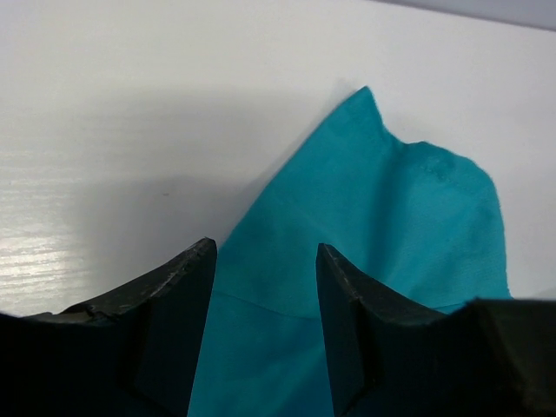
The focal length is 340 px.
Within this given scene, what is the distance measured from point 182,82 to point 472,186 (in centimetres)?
15.8

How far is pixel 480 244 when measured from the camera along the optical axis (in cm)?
18.3

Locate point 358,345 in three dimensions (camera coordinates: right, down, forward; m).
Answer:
(0.017, 0.028, 0.072)

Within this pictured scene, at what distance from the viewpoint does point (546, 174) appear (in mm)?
280

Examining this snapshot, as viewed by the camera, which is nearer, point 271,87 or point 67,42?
point 67,42

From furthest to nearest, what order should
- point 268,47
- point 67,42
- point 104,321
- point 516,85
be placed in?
point 516,85 > point 268,47 > point 67,42 > point 104,321

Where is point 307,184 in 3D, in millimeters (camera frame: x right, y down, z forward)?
(16, -15, 185)

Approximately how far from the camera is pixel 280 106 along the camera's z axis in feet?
0.591

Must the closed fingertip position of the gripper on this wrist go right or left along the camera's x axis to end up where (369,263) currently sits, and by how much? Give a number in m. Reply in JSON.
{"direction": "right", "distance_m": 0.056}

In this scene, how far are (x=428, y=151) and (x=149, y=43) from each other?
15.0 centimetres

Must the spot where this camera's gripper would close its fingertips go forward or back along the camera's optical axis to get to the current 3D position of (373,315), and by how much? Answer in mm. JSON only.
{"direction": "back", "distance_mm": 81}

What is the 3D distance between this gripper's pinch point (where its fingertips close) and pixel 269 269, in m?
0.029

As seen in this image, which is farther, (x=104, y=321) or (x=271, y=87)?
(x=271, y=87)

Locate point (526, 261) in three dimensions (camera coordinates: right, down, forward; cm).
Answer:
(19.9, 4.0, 27.1)

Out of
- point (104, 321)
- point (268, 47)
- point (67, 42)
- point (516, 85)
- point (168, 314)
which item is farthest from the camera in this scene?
point (516, 85)

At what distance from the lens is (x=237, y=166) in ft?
0.562

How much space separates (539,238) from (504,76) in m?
0.134

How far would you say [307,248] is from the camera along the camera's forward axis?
182 millimetres

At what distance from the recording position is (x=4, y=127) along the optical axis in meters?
0.132

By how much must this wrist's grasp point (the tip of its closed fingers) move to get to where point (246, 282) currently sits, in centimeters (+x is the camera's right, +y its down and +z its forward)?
(-1.0, 1.9, 2.1)

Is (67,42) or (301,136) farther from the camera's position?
(301,136)

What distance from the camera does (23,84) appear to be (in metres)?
0.134

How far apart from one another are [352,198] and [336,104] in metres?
0.054

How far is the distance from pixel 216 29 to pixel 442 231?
15.5 cm

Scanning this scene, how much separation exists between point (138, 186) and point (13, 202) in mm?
47

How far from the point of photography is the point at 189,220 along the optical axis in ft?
0.533

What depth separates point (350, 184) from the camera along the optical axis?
0.193 meters
